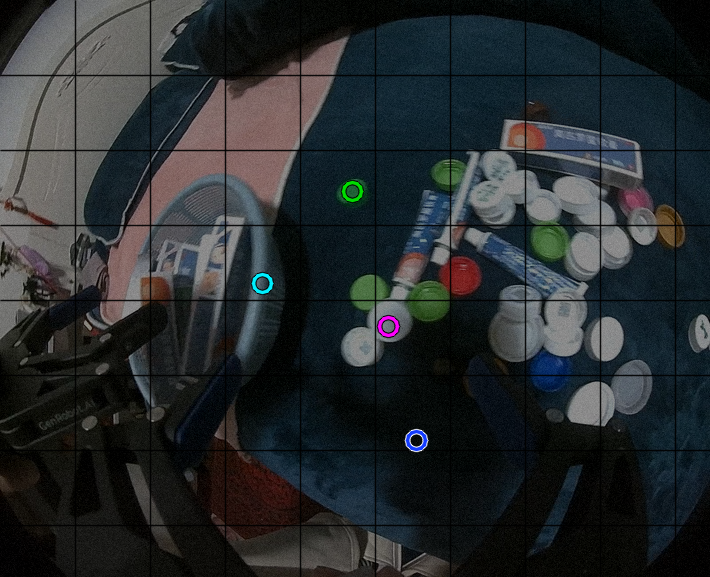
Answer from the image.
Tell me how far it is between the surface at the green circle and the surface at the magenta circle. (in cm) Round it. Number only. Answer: 13
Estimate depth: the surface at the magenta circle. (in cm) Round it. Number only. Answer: 19
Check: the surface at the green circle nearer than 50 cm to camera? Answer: yes
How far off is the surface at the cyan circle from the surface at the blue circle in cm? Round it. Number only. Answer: 16
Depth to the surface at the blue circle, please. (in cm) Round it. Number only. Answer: 17
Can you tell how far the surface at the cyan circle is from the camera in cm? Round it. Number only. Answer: 18
